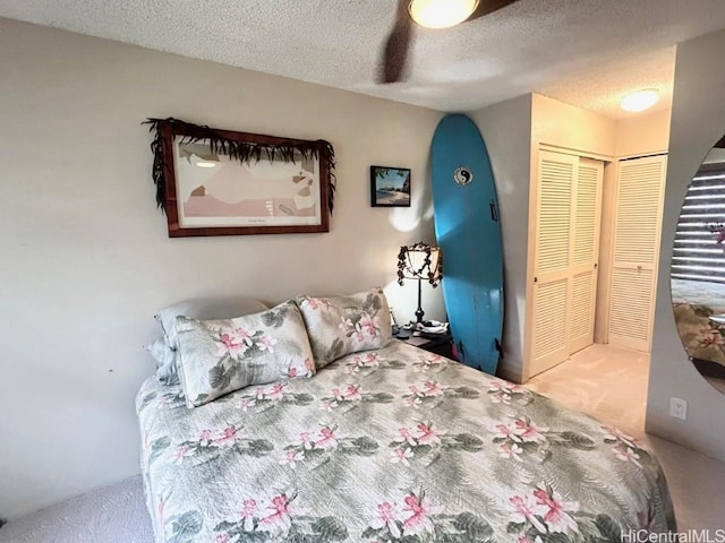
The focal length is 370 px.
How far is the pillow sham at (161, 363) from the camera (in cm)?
181.3
